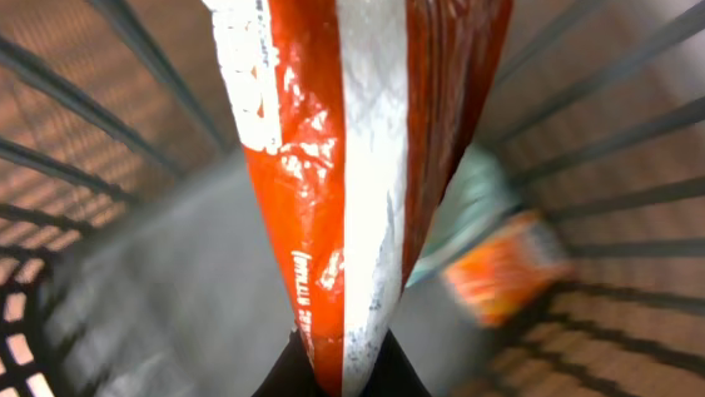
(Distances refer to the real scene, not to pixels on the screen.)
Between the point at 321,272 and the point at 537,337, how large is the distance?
0.280m

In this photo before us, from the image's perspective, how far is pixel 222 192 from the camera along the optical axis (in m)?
0.311

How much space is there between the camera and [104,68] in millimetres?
156

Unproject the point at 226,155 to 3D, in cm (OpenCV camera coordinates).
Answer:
(-9.3, -3.1, 29.6)

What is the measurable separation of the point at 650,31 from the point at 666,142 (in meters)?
0.056

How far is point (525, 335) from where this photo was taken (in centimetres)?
30.3

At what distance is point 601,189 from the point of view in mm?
254

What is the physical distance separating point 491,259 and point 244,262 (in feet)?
0.600

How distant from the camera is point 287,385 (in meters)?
0.062

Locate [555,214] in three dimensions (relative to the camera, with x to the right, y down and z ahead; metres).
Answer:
(0.148, 0.012, 0.301)

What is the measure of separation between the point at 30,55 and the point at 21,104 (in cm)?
2.7

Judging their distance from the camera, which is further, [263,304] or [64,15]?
[263,304]

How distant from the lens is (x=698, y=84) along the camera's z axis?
17.8cm

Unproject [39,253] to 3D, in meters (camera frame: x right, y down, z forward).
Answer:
(-0.211, 0.037, 0.265)

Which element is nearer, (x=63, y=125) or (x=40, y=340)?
(x=63, y=125)

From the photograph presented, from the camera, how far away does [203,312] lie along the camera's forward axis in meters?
0.298

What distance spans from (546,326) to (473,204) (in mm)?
100

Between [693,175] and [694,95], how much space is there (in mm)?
41

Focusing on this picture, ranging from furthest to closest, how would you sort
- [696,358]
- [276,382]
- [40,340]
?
1. [40,340]
2. [696,358]
3. [276,382]

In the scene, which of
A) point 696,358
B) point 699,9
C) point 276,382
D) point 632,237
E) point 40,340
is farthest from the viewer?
point 40,340

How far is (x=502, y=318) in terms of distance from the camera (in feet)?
1.000

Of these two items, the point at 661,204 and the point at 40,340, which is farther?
the point at 40,340

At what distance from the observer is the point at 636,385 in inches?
8.70
